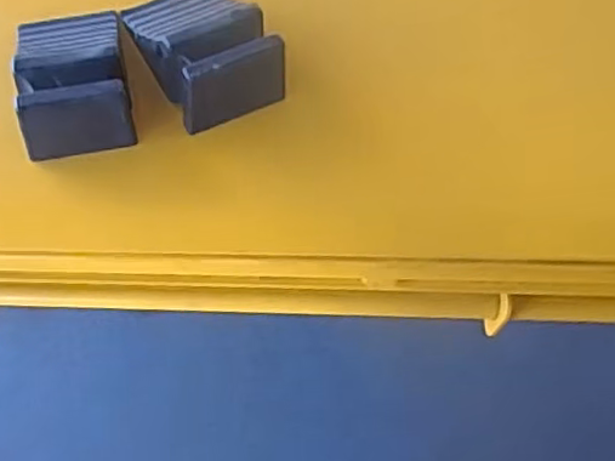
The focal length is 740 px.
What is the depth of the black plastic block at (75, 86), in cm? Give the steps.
Edge pixels: (58, 18), (80, 155)
Real size ≈ 12.5 cm
Apparent size = √((80 - 58)² + (155 - 18)²) = 139 px
Depth = focal length · real size / apparent size = 740 · 12.5 / 139 = 66.5 cm
